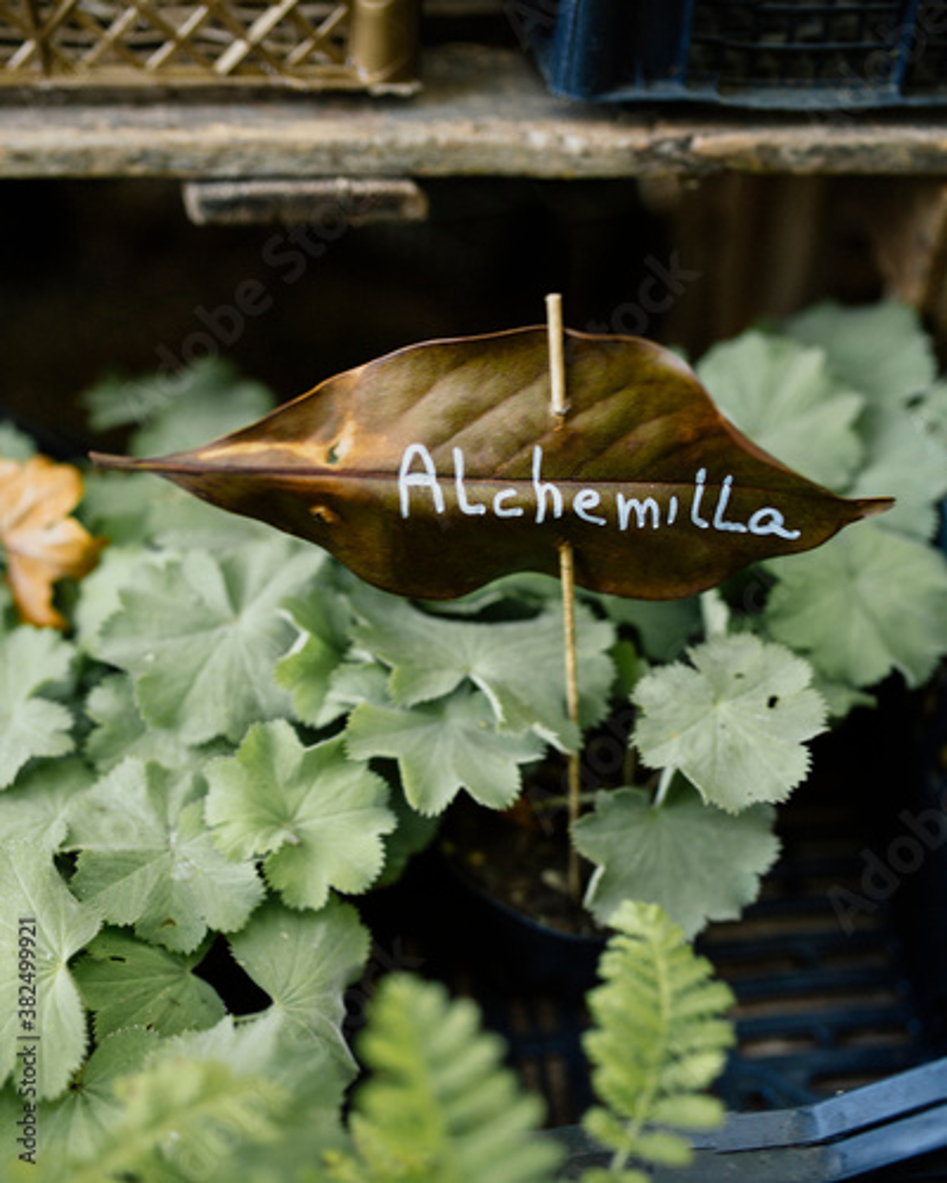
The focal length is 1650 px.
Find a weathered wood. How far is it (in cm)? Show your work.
Pixel: (304, 199)
Endpoints: (185, 202), (427, 199)
Span in the image = sqrt((427 - 185)**2 + (202 - 199)**2) = 242 px
True span ~ 8.0 cm
Distance = focal length * true span / span in the image = 1650 * 8.0 / 242 = 54.5 cm
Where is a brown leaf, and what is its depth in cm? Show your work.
Pixel: (514, 472)
Endpoints: (95, 457), (884, 500)
Span in the image = sqrt((884 - 95)**2 + (500 - 457)**2) = 790 px
True span ~ 21.2 cm
Distance = focal length * true span / span in the image = 1650 * 21.2 / 790 = 44.3 cm
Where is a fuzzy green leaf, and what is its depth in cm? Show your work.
Pixel: (654, 1039)
Endpoints: (654, 904), (654, 1162)
Span in the image = 1162 - 904 = 258 px
True span ~ 5.7 cm
Distance = focal length * true span / span in the image = 1650 * 5.7 / 258 = 36.5 cm
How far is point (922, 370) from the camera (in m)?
0.610
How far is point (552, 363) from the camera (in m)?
0.427
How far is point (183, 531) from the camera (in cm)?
57.1
